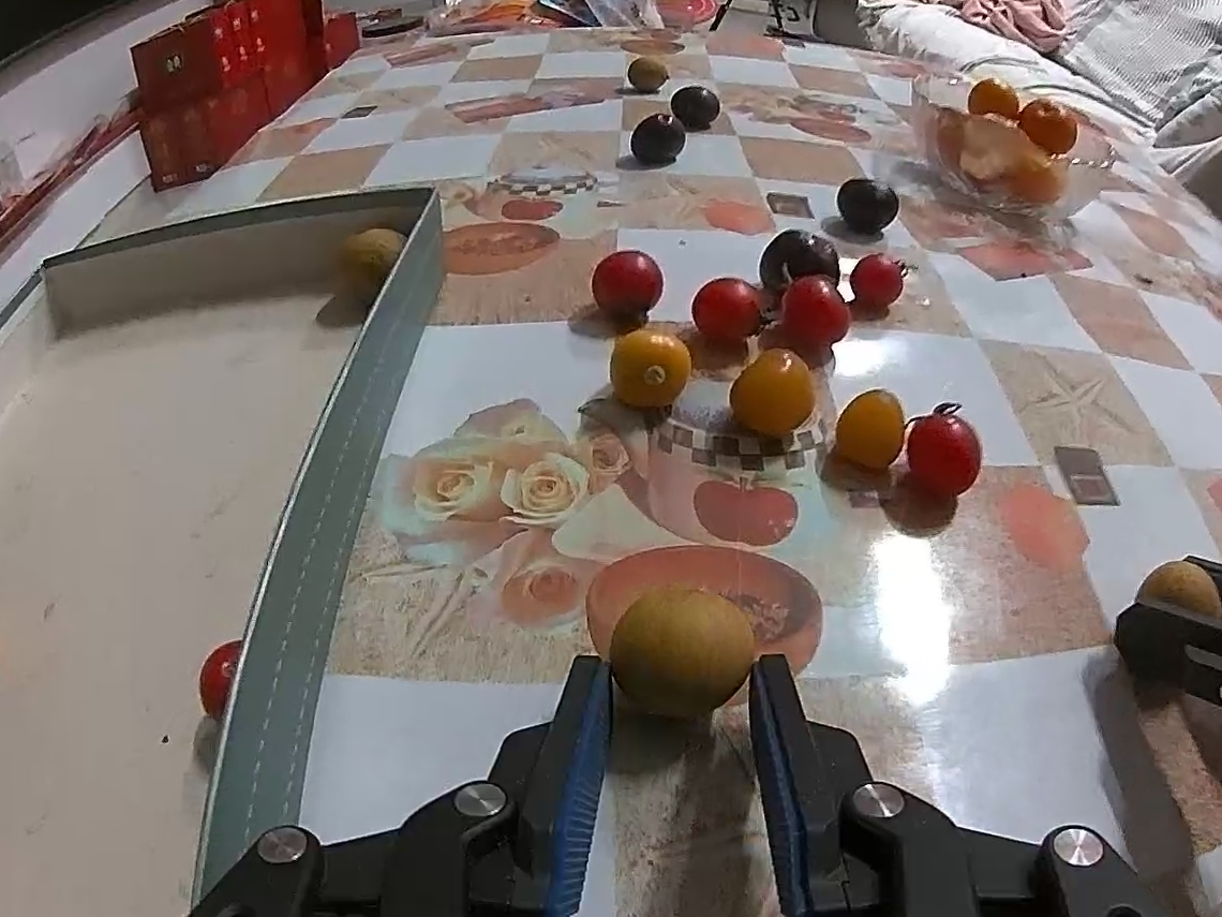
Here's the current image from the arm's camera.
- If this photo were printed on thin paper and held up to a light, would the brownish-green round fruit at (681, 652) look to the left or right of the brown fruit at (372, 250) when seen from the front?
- right
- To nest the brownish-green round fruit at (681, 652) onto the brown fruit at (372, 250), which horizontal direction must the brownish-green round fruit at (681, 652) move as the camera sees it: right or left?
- left
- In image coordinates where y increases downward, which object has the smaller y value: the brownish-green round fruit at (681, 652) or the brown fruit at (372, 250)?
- the brown fruit
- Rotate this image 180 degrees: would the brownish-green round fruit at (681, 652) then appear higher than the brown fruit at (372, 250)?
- yes
